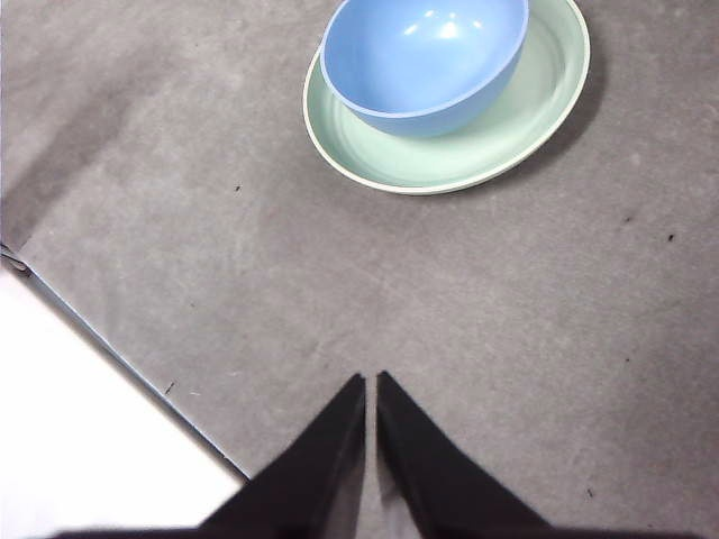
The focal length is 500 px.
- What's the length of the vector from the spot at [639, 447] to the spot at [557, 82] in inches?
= 9.1
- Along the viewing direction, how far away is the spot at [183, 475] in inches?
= 12.7
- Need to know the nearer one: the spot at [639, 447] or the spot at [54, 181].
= spot at [639, 447]
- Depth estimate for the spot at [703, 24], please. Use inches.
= 13.1
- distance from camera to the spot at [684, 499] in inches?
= 9.5
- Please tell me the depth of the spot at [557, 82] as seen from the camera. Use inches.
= 13.4
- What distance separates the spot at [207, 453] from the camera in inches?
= 12.8
